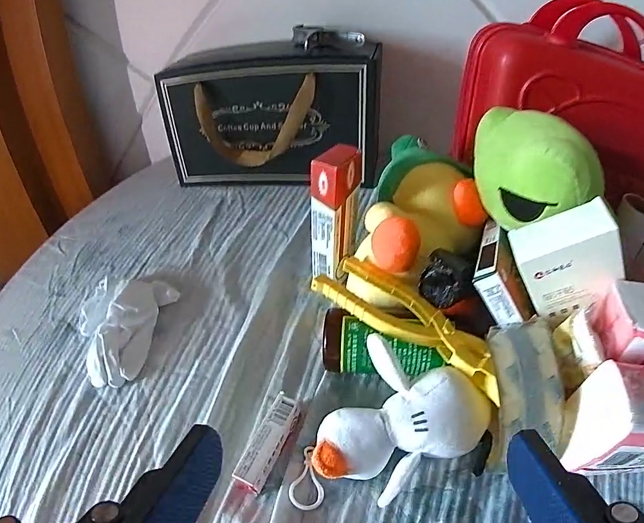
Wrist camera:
From the lens, the spot at (294,44) is about 442 mm away.
The spot at (39,478) appears at a camera distance of 238 mm.
Going straight from the spot at (322,125) to the spot at (495,437) covers 379 mm.
The spot at (495,437) and the spot at (171,507) differ in depth, and the closer of them is the spot at (171,507).
The spot at (129,91) and the spot at (322,125) differ in depth, and the closer of them is the spot at (322,125).
The spot at (286,8) has a depth from the camera of 461 mm.
